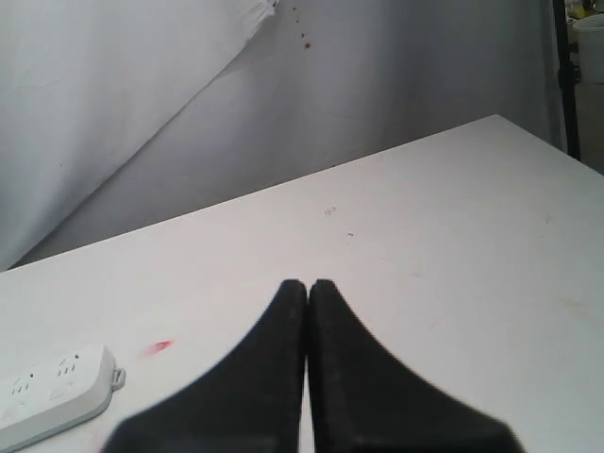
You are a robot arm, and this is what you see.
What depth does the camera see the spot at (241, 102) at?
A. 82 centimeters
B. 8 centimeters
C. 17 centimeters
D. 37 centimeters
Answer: A.
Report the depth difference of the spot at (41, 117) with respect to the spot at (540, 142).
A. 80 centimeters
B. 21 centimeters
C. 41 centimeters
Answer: B.
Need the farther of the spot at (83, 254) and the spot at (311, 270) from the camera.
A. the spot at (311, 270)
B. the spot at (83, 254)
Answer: B.
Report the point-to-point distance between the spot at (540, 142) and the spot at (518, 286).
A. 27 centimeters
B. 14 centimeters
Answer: A.
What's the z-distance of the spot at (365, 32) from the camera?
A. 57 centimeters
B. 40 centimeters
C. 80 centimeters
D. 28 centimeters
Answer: C.
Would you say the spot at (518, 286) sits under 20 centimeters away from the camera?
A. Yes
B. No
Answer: B.
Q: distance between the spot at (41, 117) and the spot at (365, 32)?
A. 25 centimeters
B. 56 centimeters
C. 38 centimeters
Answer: B.
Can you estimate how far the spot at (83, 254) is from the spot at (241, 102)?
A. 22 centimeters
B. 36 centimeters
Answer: B.
